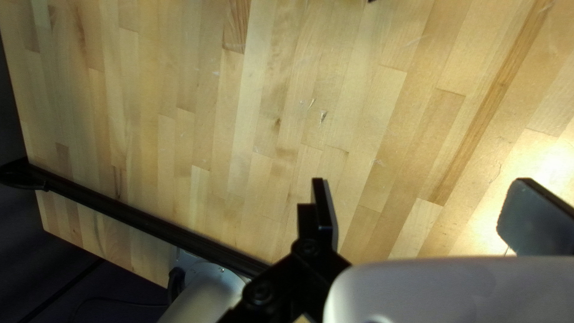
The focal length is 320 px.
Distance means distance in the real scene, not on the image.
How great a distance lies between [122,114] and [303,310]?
0.428 metres

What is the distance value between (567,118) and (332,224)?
28.5 cm

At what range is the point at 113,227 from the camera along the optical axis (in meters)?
0.555

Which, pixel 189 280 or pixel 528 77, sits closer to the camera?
pixel 528 77

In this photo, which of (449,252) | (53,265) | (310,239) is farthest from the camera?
(53,265)

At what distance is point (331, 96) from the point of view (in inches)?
13.12

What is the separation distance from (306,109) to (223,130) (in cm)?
11.3

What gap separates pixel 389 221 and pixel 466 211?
0.263 feet

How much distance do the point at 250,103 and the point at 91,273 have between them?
871 millimetres

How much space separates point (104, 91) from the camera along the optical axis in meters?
0.437

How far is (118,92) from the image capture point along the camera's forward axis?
429 mm

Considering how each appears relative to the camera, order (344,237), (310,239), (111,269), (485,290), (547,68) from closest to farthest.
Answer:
(485,290)
(310,239)
(547,68)
(344,237)
(111,269)

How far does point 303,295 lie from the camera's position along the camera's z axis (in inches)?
4.04

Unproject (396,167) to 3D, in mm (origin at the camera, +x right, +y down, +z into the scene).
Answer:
(121, -1, 340)

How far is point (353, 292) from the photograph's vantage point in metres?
0.074

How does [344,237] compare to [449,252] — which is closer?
[449,252]

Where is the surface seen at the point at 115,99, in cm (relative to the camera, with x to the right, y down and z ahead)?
(-23.4, -9.6, 43.5)

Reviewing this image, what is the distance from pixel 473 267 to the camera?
7.8cm

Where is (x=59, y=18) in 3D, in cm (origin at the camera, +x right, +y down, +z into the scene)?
(-29.4, -19.6, 41.2)

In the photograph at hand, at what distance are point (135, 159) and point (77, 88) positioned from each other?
5.00 inches

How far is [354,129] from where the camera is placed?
0.339 metres

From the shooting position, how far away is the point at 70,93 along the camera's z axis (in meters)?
0.459

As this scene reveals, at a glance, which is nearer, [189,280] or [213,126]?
[213,126]
